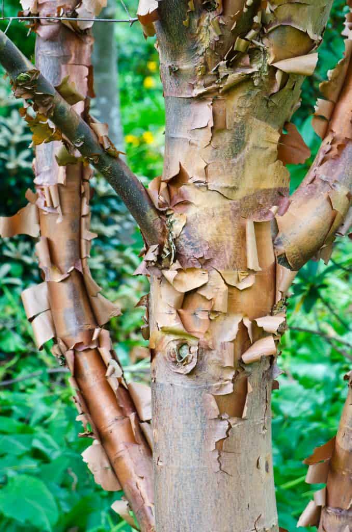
(1) What's the distance from my viewpoint to the knot on trunk? Reply in plain English.
Solution: The distance from the camera to the knot on trunk is 100.5 cm.
(2) Teleop here, how wide is the knot on trunk so I can set the jaws? Reply in plain English.
Solution: The knot on trunk is roughly 3.8 cm across.
